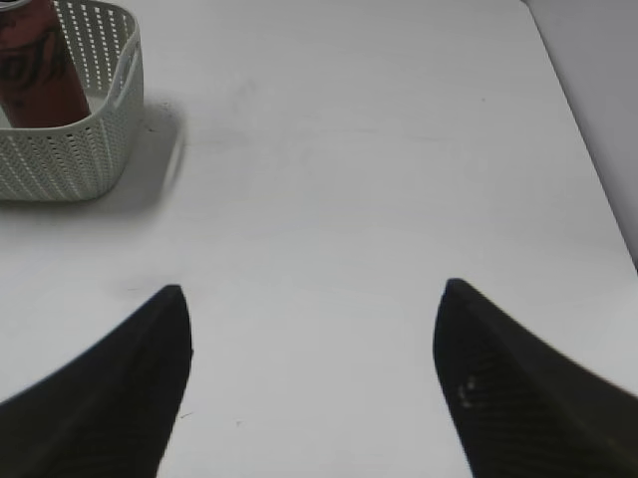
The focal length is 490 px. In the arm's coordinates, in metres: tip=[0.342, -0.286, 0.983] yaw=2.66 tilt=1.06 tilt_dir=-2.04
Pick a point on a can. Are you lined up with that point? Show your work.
Can: at (35, 70)
Where the gripper would land, going straight down: (318, 467)
Gap right in the picture ≈ -0.179 m
Gap up in the picture ≈ 0.220 m
Picture right, in the arm's axes = (cos(yaw), sin(yaw)) = (cos(2.66), sin(2.66)) = (-0.886, 0.463)
Picture up, in the arm's axes = (-sin(yaw), cos(yaw)) = (-0.463, -0.886)
Move = gap right × picture right + gap up × picture up = -0.179 × (-0.886, 0.463) + 0.220 × (-0.463, -0.886) = (0.057, -0.278) m
Target = tip + move = (0.342, -0.286) + (0.057, -0.278) = (0.399, -0.564) m
Distance to move = √(0.057² + (-0.278)²) = 0.284 m
Lined up (within 0.02 m)? 0.284 ≥ 0.02, so no
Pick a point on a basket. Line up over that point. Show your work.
Basket: at (101, 139)
Where the gripper would land, going straight down: (318, 467)
Gap right in the picture ≈ -0.143 m
Gap up in the picture ≈ 0.191 m
Picture right, in the arm's axes = (cos(yaw), sin(yaw)) = (cos(2.66), sin(2.66)) = (-0.886, 0.463)
Picture up, in the arm's axes = (-sin(yaw), cos(yaw)) = (-0.463, -0.886)
Move = gap right × picture right + gap up × picture up = -0.143 × (-0.886, 0.463) + 0.191 × (-0.463, -0.886) = (0.038, -0.235) m
Target = tip + move = (0.342, -0.286) + (0.038, -0.235) = (0.380, -0.521) m
Distance to move = √(0.038² + (-0.235)²) = 0.238 m
Lined up before the move (within 0.02 m)? 0.238 ≥ 0.02, so no
